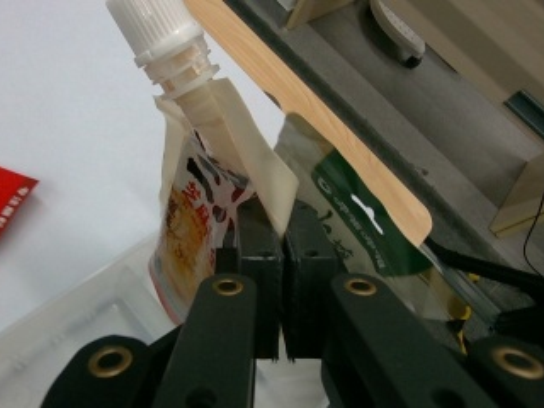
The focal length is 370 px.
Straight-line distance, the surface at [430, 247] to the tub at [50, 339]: 1256 mm.
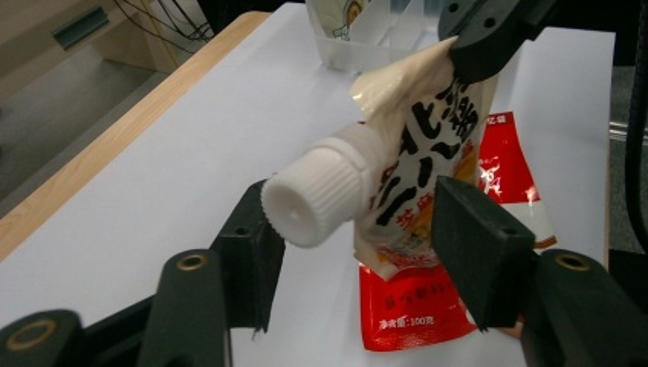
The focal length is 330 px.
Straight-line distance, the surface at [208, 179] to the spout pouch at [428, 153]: 288 mm.
